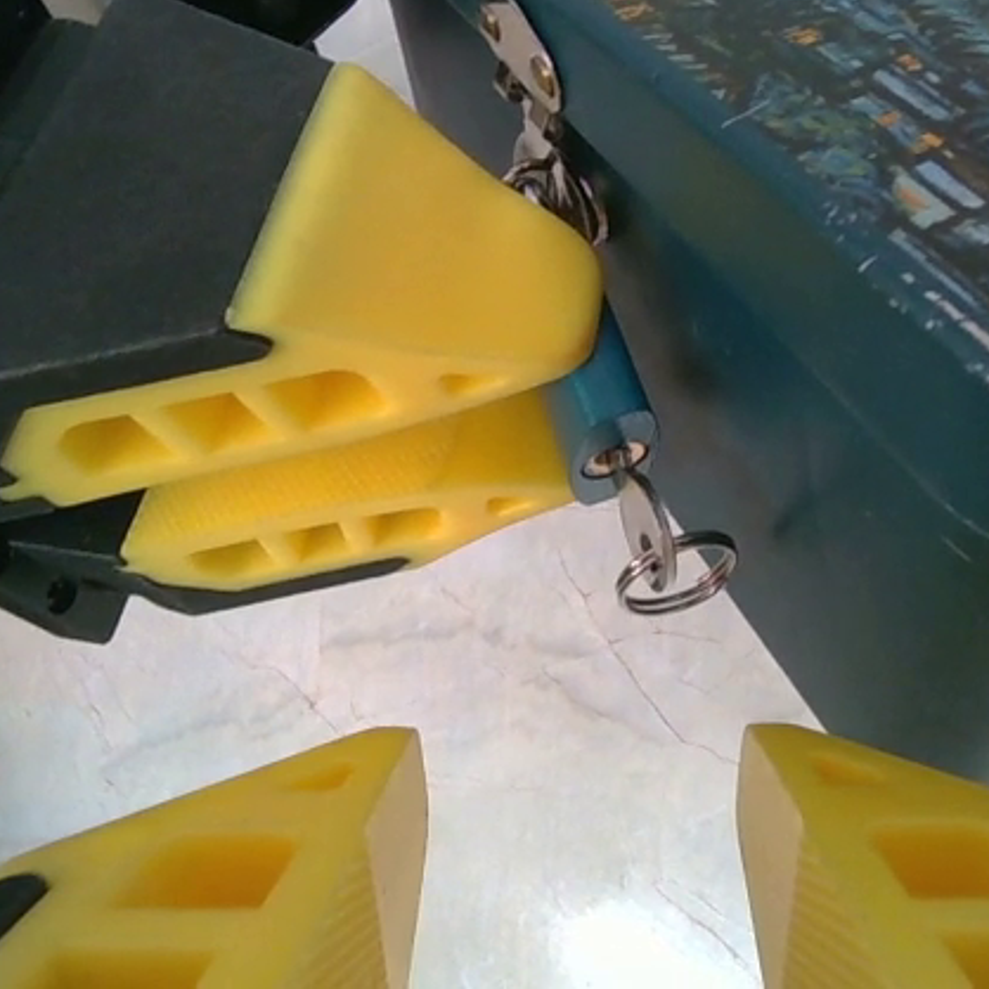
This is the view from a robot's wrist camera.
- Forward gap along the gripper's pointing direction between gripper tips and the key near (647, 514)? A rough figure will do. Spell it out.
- three centimetres
